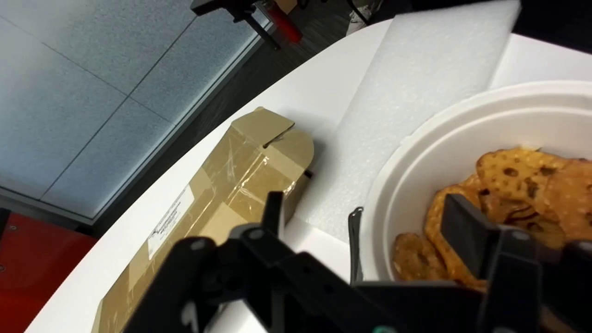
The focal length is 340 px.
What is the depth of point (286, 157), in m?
0.274
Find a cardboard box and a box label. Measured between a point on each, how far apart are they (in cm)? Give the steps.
Cardboard box: at (257, 161), depth ~ 28.1 cm
Box label: at (186, 198), depth ~ 35.7 cm
Difference in the image plane ~ 9.3 cm
Depth difference = 35.7 - 28.1 = 7.6 cm
Straight-line distance = sqrt(difference in the image plane**2 + depth difference**2) = sqrt(9.3**2 + 7.6**2) = 12.0 cm
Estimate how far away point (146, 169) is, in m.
2.684
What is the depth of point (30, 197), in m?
2.495
